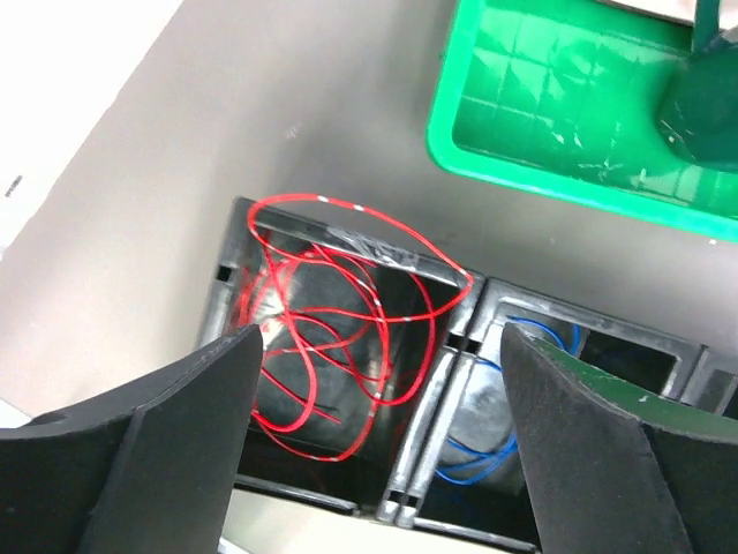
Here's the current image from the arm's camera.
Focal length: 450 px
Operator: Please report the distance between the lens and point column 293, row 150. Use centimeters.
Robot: 27.0
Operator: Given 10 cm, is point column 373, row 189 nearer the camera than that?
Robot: nope
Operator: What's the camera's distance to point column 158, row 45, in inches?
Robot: 10.0
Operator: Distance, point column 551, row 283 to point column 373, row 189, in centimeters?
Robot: 13.3
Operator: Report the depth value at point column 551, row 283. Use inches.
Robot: 11.7
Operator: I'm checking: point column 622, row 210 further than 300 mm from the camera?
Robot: nope
